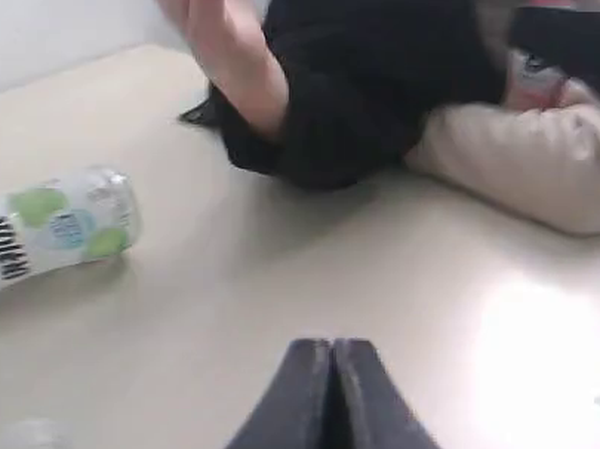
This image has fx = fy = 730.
Operator: What's the camera depth reading for the spot at pixel column 581, row 135? Report lengths in meters. Reply in plain English.
Robot: The spot at pixel column 581, row 135 is at a depth of 0.622 m.
Operator: What's the camera depth reading for the spot at pixel column 85, row 243? Report lengths in meters. Reply in plain English.
Robot: The spot at pixel column 85, row 243 is at a depth of 0.517 m.
Operator: What's the camera depth reading for the spot at pixel column 488, row 369? Report lengths in meters. Reply in plain English.
Robot: The spot at pixel column 488, row 369 is at a depth of 0.496 m.
Operator: What's the camera depth reading for the spot at pixel column 34, row 243? Report lengths in meters. Reply in plain English.
Robot: The spot at pixel column 34, row 243 is at a depth of 0.495 m.
